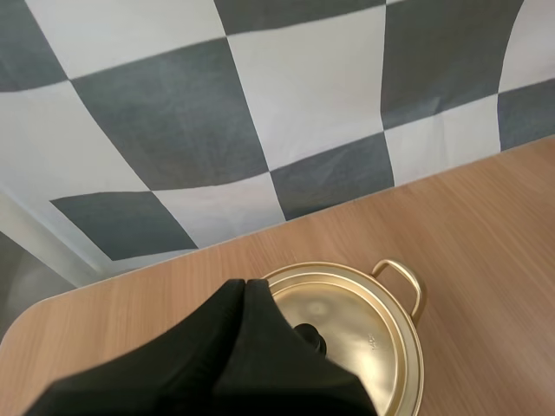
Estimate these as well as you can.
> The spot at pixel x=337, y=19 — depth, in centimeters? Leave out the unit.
32.4
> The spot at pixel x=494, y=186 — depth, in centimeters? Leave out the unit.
42.7
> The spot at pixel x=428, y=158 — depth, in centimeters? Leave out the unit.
45.2
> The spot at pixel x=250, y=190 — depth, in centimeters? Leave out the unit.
43.2
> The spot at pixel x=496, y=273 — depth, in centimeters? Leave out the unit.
35.3
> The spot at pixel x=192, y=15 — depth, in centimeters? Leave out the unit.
31.5
